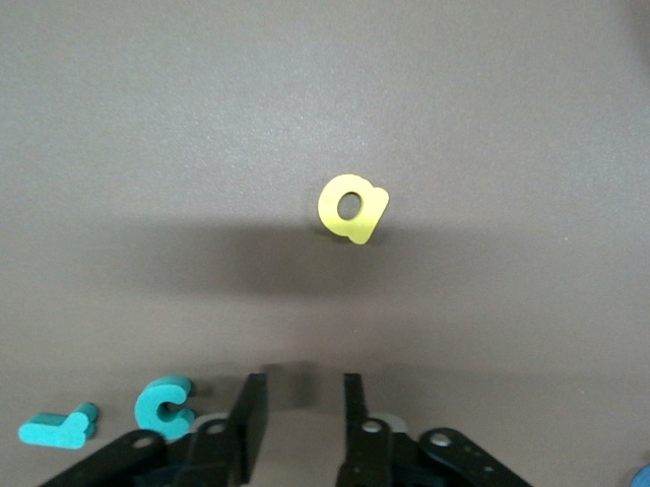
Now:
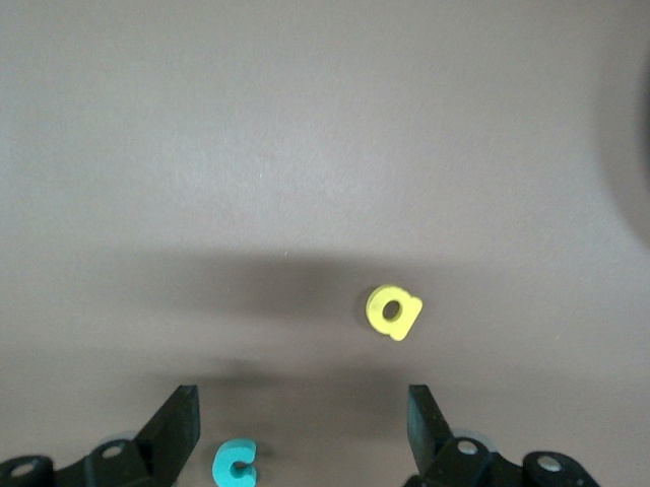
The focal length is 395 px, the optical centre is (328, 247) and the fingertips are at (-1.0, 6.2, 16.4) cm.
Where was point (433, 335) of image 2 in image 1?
[404, 238]
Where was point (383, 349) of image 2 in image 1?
[342, 257]
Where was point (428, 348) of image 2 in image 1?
[399, 255]
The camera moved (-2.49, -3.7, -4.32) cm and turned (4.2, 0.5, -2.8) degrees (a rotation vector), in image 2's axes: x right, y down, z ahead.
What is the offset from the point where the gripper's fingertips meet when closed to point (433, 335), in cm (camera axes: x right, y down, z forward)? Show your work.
In image 1: (404, 238)
Lens distortion: small
With the camera's turn undone = (404, 238) rotated by (-4.2, -0.5, 2.8) degrees = (400, 271)
Disparity in y = 271 − 335 = -64 px
Pixels from centre = 271 − 247 = 24 px
Depth = (focal length × move down − pixels from centre × move ahead) ÷ disparity = (395 × (-3.7) − 24 × (-4.32)) ÷ (-64) = (-1461.5 − (-103.68)) ÷ (-64) = -1357.82 ÷ (-64) = 21.2 cm
Right of the camera = (x − centre x) × depth ÷ focal length = (433 − 328) × 21.2 ÷ 395 = 5.6 cm
Down from the camera = (y − centre y) × depth ÷ focal length = (335 − 247) × 21.2 ÷ 395 = 4.7 cm
Offset = (right, down, depth) − fingertips = (5.6, 4.7, 21.2) − (-1.0, 6.2, 16.4) = (6.6, -1.5, 4.8) cm
Would the fingertips close on that exact spot? no
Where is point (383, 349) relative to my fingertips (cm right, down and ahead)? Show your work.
In image 1: (342, 257)
Lens distortion: small
With the camera's turn undone = (342, 257) rotated by (-4.2, -0.5, 2.8) degrees = (337, 287)
Disparity in y = 287 − 349 = -62 px
Pixels from centre = 287 − 247 = 40 px
Depth = (focal length × move down − pixels from centre × move ahead) ÷ disparity = (395 × (-3.7) − 40 × (-4.32)) ÷ (-62) = (-1461.5 − (-172.8)) ÷ (-62) = -1288.7 ÷ (-62) = 20.8 cm
Right of the camera = (x − centre x) × depth ÷ focal length = (383 − 328) × 20.8 ÷ 395 = 2.9 cm
Down from the camera = (y − centre y) × depth ÷ focal length = (349 − 247) × 20.8 ÷ 395 = 5.4 cm
Offset = (right, down, depth) − fingertips = (2.9, 5.4, 20.8) − (-1.0, 6.2, 16.4) = (3.9, -0.8, 4.4) cm
Would the fingertips close on that exact spot? no
